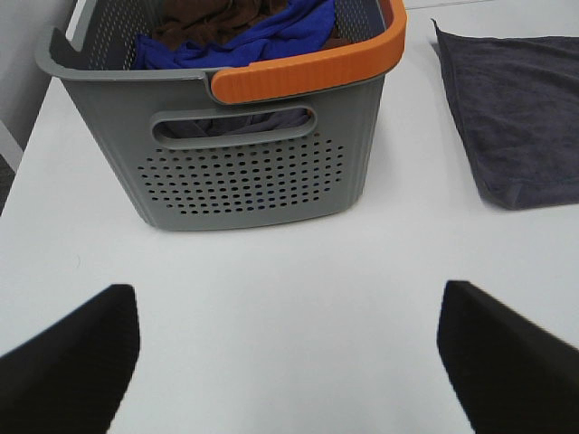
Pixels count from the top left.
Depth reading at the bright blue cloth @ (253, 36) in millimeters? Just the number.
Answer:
560
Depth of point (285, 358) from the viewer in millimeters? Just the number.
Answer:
356
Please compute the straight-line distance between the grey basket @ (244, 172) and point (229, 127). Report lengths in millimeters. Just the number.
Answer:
113
